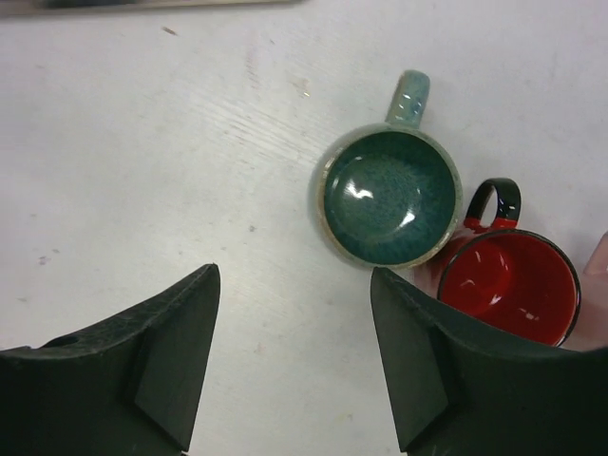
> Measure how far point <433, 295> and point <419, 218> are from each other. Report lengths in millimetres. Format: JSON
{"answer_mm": 81}
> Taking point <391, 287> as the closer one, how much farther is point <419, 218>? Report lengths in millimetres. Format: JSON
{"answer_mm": 183}
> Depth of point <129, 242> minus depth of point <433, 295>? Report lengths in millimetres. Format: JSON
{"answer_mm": 93}
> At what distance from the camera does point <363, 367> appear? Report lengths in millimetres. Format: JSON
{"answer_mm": 329}
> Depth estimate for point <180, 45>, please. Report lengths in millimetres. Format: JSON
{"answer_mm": 317}
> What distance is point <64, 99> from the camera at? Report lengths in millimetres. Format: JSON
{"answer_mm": 328}
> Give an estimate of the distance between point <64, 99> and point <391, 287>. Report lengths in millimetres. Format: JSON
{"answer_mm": 344}
